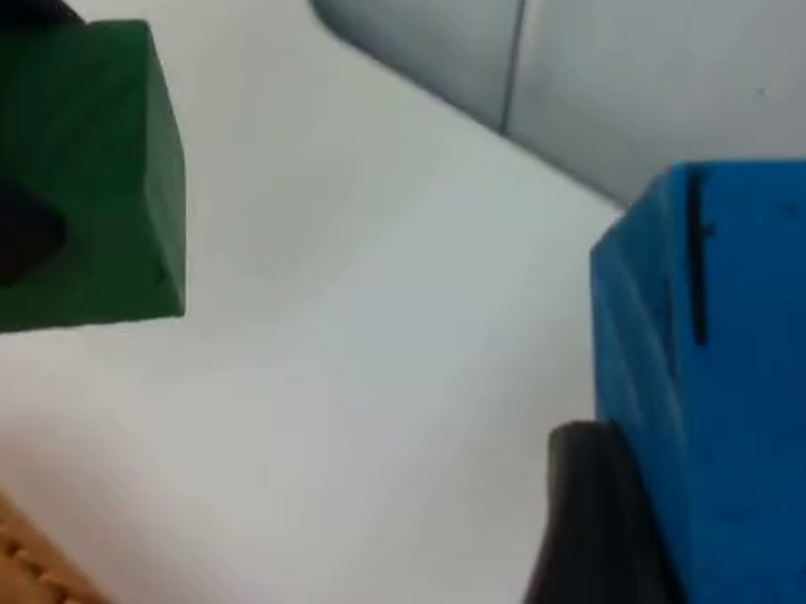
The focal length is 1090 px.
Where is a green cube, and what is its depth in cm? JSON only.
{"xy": [58, 110], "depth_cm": 22.7}
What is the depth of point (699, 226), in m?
0.088
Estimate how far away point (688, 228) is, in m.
0.088
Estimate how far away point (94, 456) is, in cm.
42.0
